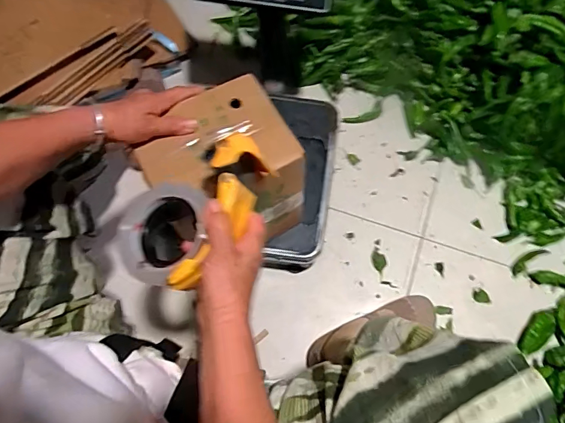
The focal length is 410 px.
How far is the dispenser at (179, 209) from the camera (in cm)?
41.9
